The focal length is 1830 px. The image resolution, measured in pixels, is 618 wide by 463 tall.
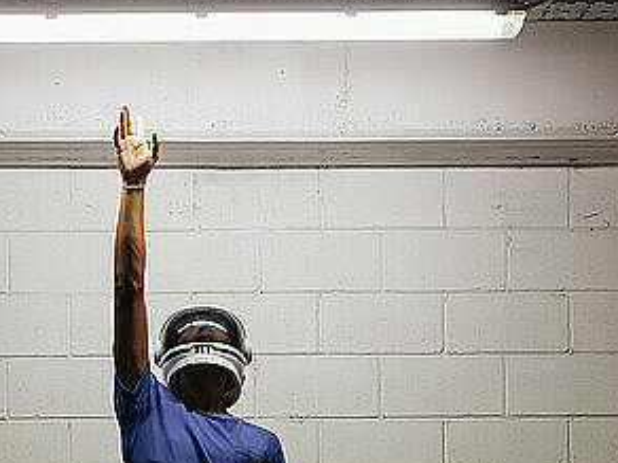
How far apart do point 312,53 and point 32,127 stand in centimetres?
107

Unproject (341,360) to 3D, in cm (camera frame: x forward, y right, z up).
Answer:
(711, 13, -50)

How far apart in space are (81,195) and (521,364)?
1836mm

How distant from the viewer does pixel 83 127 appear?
6.76 meters

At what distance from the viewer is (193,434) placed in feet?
18.3

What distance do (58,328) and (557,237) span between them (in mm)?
1977

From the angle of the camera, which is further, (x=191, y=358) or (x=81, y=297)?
(x=81, y=297)

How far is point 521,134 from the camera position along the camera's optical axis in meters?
6.84

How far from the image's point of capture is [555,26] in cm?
692

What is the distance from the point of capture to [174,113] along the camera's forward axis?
6775 mm

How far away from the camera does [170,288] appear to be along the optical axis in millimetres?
7086

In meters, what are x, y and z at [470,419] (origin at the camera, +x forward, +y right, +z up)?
(7.14, 0.63, -0.73)

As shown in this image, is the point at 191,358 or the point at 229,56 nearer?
the point at 191,358

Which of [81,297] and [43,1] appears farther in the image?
[81,297]

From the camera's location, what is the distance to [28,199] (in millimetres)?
7086

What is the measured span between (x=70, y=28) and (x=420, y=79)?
149cm

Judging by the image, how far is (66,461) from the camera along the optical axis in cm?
701

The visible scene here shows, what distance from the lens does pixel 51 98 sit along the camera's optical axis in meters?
6.77

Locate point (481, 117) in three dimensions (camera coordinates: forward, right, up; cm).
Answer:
(683, 64, 42)

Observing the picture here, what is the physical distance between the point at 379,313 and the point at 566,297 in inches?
28.7

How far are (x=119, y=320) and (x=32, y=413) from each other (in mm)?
1673
